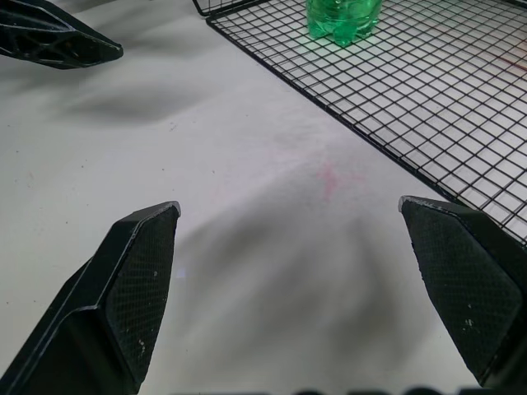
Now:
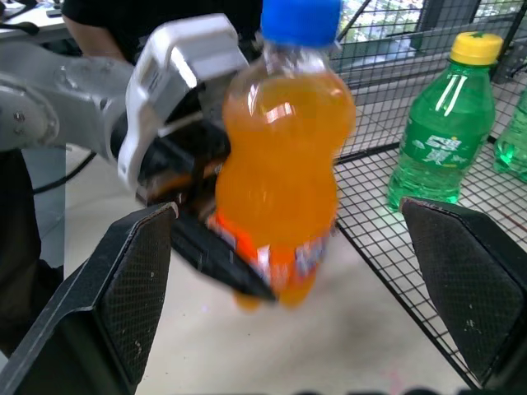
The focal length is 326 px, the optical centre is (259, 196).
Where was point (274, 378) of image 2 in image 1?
[199, 204]
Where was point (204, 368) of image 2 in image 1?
[114, 210]
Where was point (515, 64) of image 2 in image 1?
out of view
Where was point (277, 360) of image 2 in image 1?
[200, 187]
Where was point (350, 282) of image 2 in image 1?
[276, 106]
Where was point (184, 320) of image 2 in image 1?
[82, 171]
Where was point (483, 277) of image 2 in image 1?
on the gripper
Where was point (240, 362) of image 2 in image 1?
[158, 197]
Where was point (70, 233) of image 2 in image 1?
out of view
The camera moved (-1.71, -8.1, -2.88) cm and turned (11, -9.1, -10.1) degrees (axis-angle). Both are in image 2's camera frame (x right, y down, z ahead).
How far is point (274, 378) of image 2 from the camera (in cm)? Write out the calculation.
Same point in image 1: (199, 204)
Lens distortion: small
With the camera's turn undone = (199, 204) rotated by (-11, 9.1, 10.1) degrees = (245, 261)
Shift in y = 261 - 378 = -117 px
Pixels from centre = 261 - 196 = 65 px
Depth = (focal length · move down - pixels from centre · move ahead) / shift = (326 · (-8.1) - 65 · (-2.88)) / (-117) = (-2640.6 - (-187.2)) / (-117) = -2453.4 / (-117) = 21.0 cm
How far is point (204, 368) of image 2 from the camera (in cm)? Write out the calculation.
Same point in image 1: (114, 210)
Lens distortion: small
With the camera's turn undone = (114, 210) rotated by (-11, 9.1, 10.1) degrees = (165, 251)
Shift in y = 251 - 368 = -117 px
Pixels from centre = 251 - 196 = 55 px
Depth = (focal length · move down - pixels from centre · move ahead) / shift = (326 · (-8.1) - 55 · (-2.88)) / (-117) = (-2640.6 - (-158.4)) / (-117) = -2482.2 / (-117) = 21.2 cm
